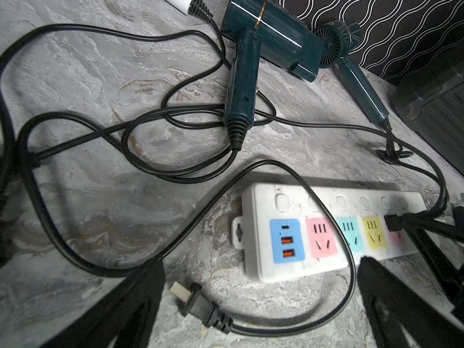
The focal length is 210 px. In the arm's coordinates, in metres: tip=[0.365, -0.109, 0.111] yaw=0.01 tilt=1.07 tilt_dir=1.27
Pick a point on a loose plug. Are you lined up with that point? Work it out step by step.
Loose plug: pixel (195, 302)
Going straight down, the gripper lands at: (203, 274)
Gap right in the image ≈ -0.010 m
Gap up in the image ≈ -0.016 m
Image right, in the arm's axes = (cos(yaw), sin(yaw)) = (cos(0.01), sin(0.01)) = (1.000, 0.010)
Image up, in the arm's axes = (-sin(yaw), cos(yaw)) = (-0.010, 1.000)
Move = gap right × image right + gap up × image up = -0.010 × (1.000, 0.010) + (-0.016) × (-0.010, 1.000) = (-0.010, -0.016) m
Target = tip + move = (0.365, -0.109) + (-0.010, -0.016) = (0.355, -0.125) m
Distance to move = √((-0.010)² + (-0.016)²) = 0.019 m
Lined up (within 0.02 m)? 0.019 < 0.02, so yes
